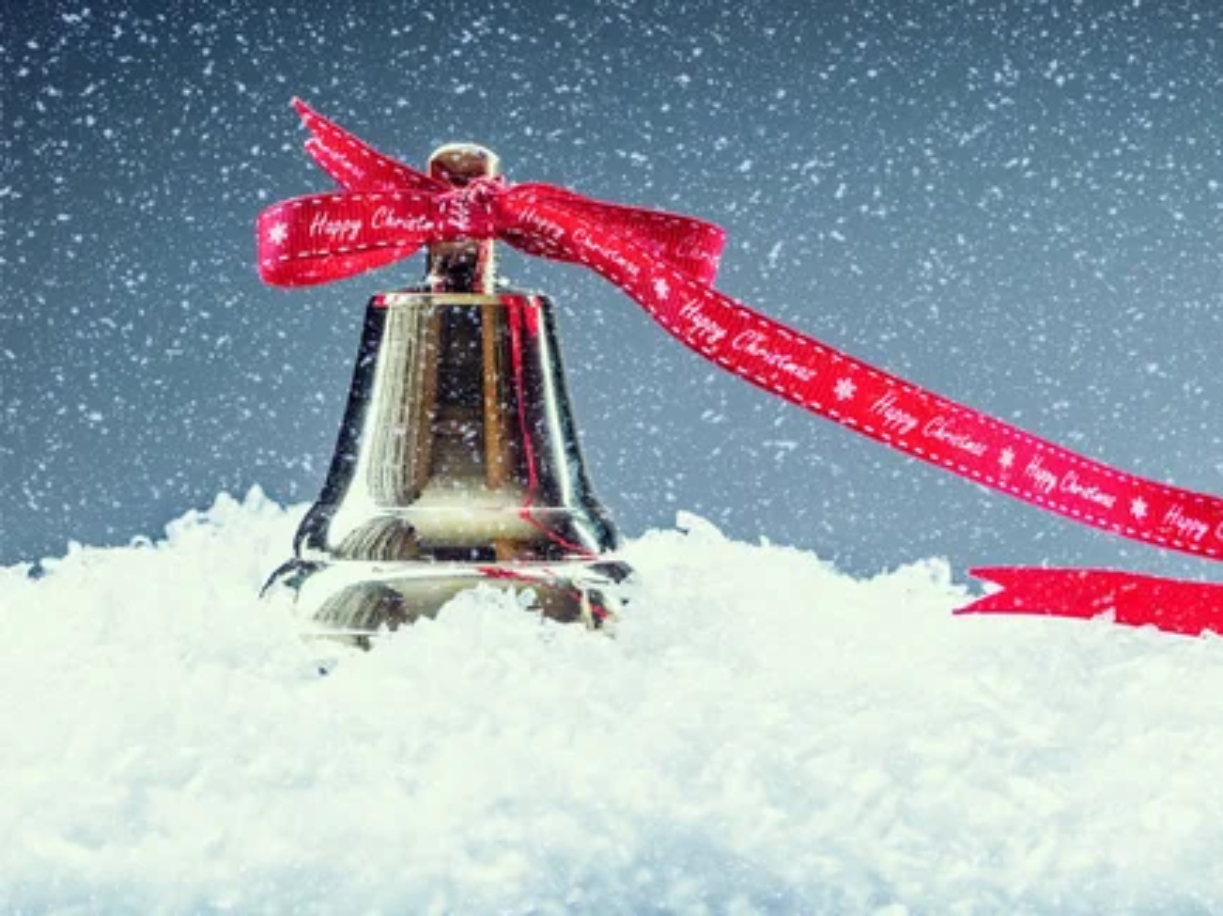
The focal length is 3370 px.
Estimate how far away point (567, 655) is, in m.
0.60
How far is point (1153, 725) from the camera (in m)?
0.59
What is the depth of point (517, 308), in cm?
64.7
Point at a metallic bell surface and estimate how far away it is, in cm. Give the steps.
Pixel: (452, 460)
Edge pixels: (429, 613), (491, 156)
Apparent size = √((491 − 429)² + (613 − 156)²) = 461 px
Physical size ≈ 8.7 cm
Depth = focal length × physical size ÷ apparent size = 3370 × 8.7 ÷ 461 = 63.6 cm
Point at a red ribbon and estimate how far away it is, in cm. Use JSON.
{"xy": [886, 407], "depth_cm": 65.6}
